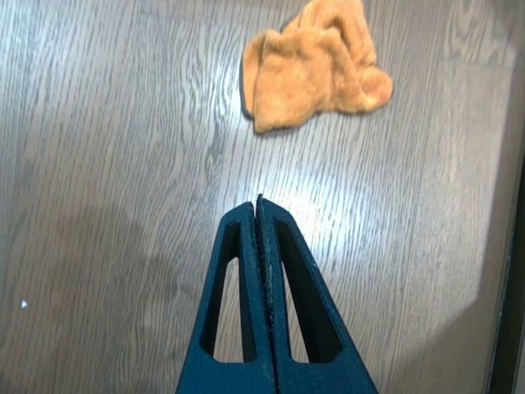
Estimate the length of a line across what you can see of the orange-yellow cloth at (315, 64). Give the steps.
Real size ≈ 17.3 cm
Edge pixels: (243, 92), (372, 43)
Size in the image = √((372 − 243)² + (92 − 43)²) = 138 px
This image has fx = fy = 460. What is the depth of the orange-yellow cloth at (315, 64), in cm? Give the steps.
Depth = focal length × real size / size in the image = 460 × 17.3 / 138 = 57.7 cm
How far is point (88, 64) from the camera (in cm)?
57.5
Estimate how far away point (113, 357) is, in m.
0.580
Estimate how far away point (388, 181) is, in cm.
57.7
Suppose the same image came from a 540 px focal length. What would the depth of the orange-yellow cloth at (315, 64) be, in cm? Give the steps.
Depth = focal length × real size / size in the image = 540 × 17.3 / 138 = 67.7 cm
